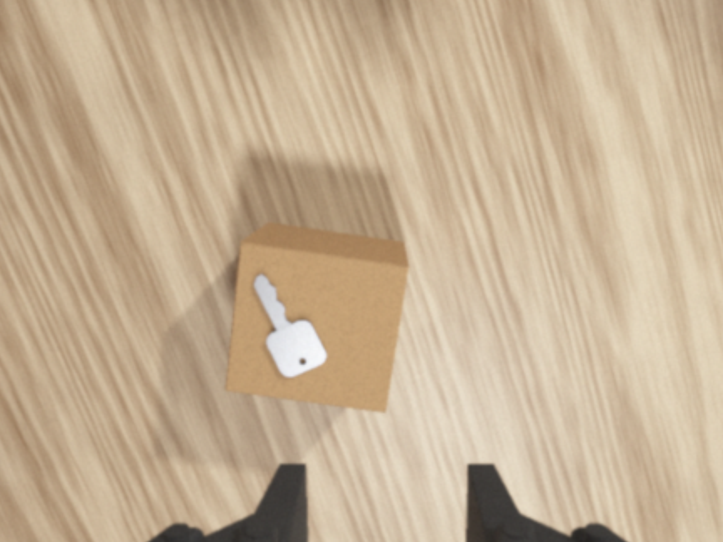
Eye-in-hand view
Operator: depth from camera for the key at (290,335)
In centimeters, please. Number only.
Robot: 28.8
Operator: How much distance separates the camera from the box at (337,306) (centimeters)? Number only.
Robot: 28.7
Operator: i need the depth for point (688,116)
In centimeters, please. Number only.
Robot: 33.2
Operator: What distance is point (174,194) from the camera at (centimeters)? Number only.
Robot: 35.1
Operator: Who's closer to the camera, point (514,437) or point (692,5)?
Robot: point (692,5)
